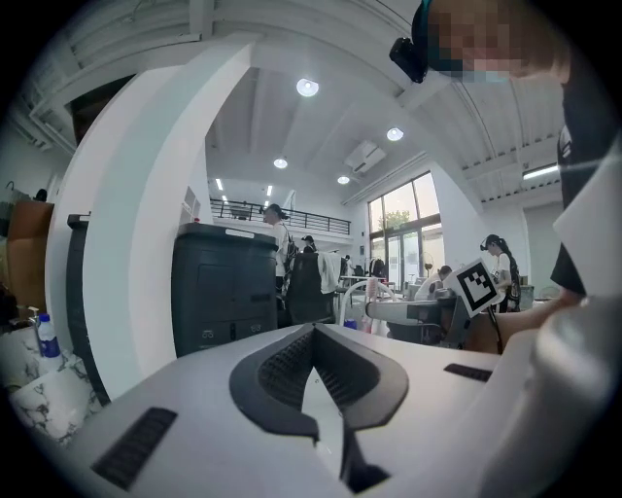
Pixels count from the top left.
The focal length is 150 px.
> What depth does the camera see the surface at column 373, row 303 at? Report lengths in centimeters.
20.2
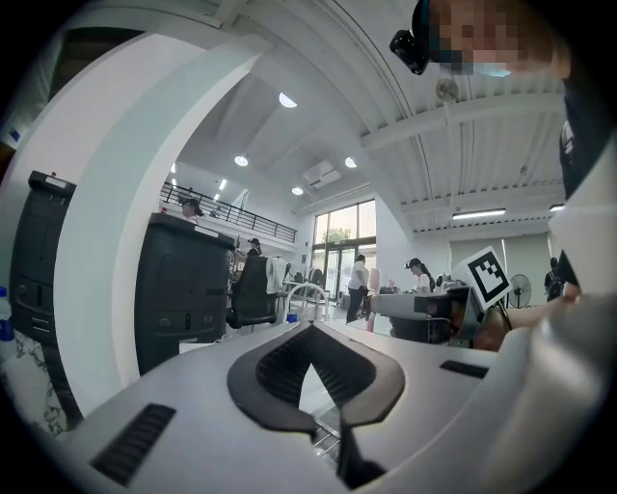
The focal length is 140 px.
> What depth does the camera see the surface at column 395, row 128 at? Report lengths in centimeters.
120.5
